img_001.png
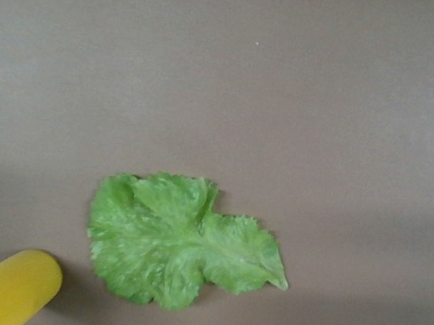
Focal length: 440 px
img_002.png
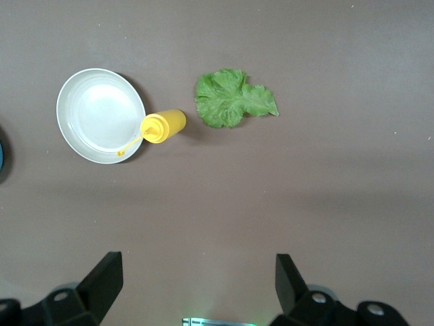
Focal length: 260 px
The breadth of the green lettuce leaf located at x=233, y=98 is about 14.4 cm.
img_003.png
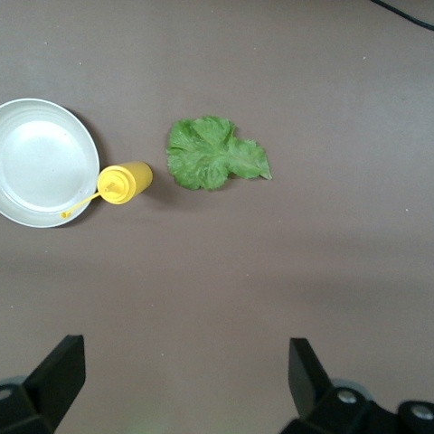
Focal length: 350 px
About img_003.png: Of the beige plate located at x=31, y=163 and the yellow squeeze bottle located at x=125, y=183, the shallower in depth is the yellow squeeze bottle.
